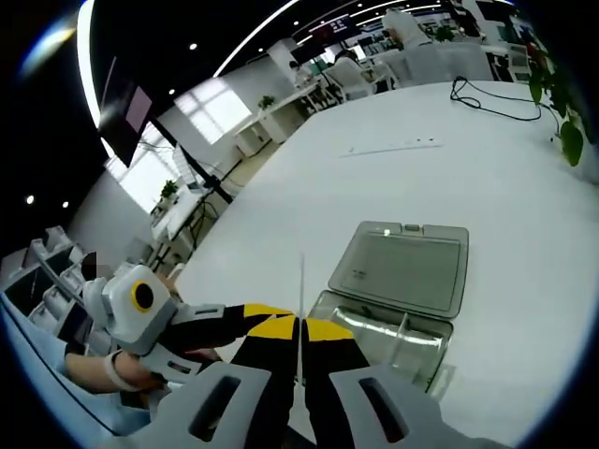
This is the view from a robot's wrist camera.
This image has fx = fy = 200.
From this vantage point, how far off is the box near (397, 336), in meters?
0.18 meters
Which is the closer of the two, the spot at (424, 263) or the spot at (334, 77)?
the spot at (424, 263)
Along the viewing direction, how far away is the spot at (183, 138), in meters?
3.74 meters
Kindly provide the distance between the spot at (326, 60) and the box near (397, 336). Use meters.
4.14 meters
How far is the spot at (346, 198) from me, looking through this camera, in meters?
0.40 meters
